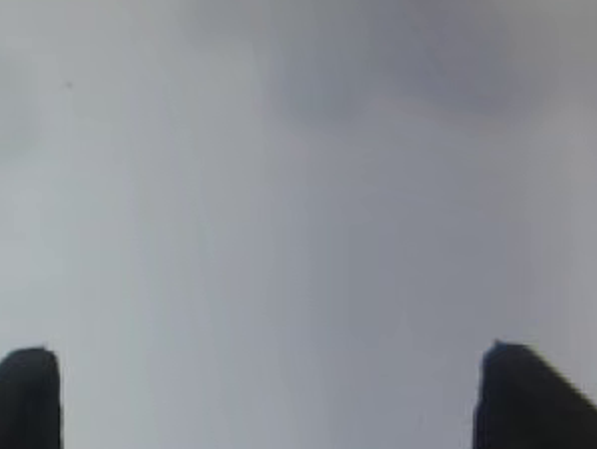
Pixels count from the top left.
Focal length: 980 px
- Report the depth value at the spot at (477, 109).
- The spot at (477, 109) sits about 26.0 cm away.
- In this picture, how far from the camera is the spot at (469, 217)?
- The spot at (469, 217) sits about 26.0 cm away.
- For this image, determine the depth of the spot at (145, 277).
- The camera is 24.9 cm from the spot at (145, 277).
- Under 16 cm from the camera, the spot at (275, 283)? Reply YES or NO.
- NO
